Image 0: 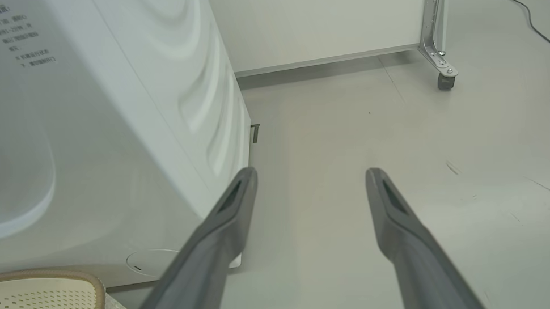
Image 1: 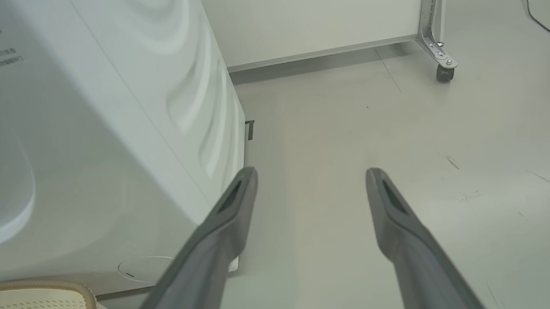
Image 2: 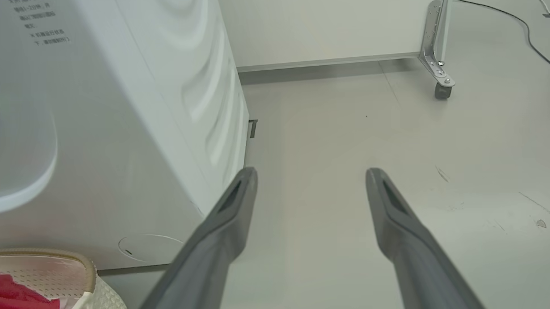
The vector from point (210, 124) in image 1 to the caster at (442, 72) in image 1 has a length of 65.1 centimeters.
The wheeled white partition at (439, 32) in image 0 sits 83.5 centimeters from the camera.
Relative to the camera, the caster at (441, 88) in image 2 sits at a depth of 77.8 centimeters.
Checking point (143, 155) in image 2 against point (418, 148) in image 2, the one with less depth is point (143, 155) in image 2.
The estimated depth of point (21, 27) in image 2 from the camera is 23.2 centimeters.
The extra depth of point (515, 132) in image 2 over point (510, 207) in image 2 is 15.1 centimeters.
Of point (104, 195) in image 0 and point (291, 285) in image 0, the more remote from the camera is point (291, 285) in image 0.
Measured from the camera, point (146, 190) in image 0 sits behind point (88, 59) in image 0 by 10.2 centimeters.
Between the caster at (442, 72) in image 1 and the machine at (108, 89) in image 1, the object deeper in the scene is the caster.
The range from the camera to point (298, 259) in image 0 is 51.7 centimeters.
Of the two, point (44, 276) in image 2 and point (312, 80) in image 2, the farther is point (312, 80) in image 2.
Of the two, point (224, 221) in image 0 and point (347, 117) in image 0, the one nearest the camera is point (224, 221) in image 0.
